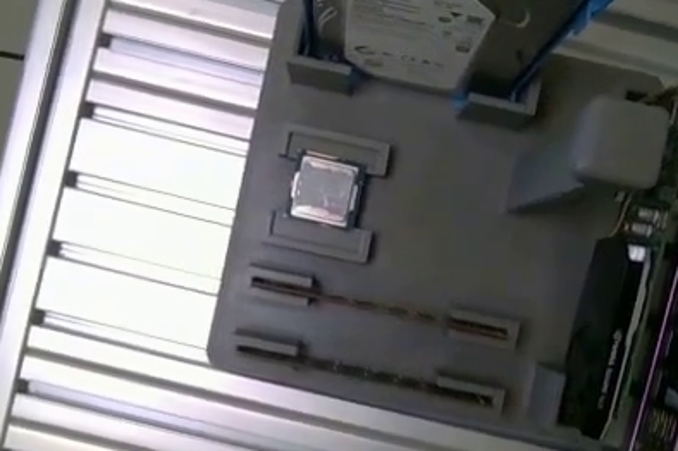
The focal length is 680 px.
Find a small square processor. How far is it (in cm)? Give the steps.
Position in the image: (326, 190)
Edges: (291, 183), (359, 197)
Span in the image = √((359 - 291)² + (197 - 183)²) = 69 px
True span ≈ 3.6 cm
Depth = focal length × true span / span in the image = 680 × 3.6 / 69 = 35.5 cm
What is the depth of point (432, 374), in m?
0.37
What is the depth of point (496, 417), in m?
0.37
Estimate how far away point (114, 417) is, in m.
0.38
